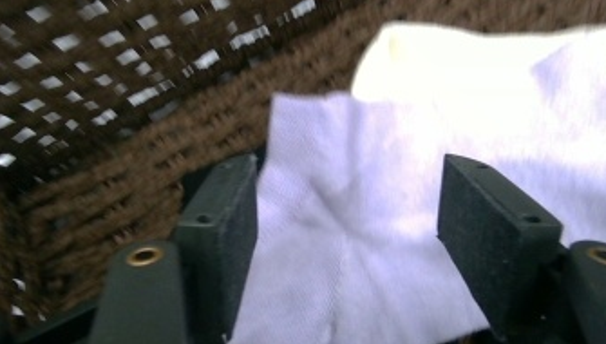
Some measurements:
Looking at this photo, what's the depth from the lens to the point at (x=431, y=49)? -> 14 centimeters
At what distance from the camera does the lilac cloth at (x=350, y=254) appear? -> 12 centimeters
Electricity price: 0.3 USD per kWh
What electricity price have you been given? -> 0.3 USD per kWh
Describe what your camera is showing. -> Two dark gripper fingers are spread over pale lilac and cream fabric lying in a brown woven basket.
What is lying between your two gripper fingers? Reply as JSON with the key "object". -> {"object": "pale lilac cloth"}
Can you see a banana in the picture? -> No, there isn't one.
